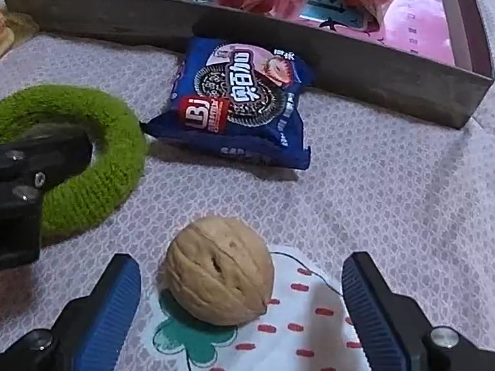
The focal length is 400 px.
need width of the walnut
[inches]
1.4
